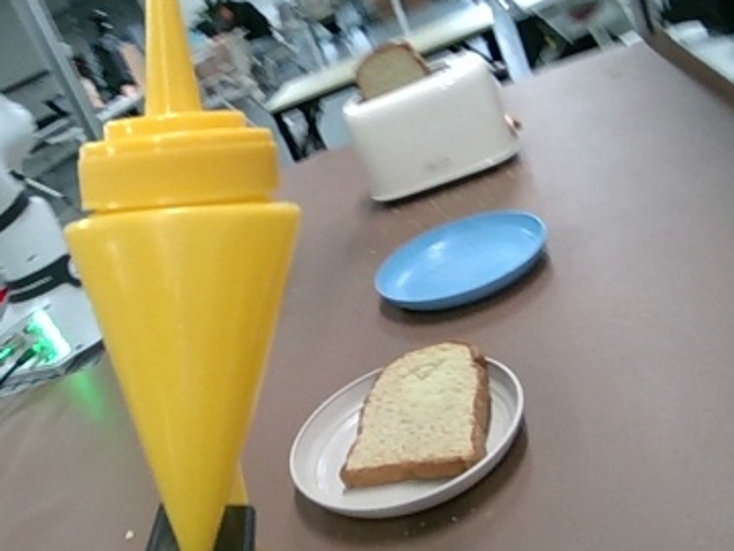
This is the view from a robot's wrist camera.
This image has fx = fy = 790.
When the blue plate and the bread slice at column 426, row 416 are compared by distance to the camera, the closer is the bread slice.
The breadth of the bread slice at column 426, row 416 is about 11cm.
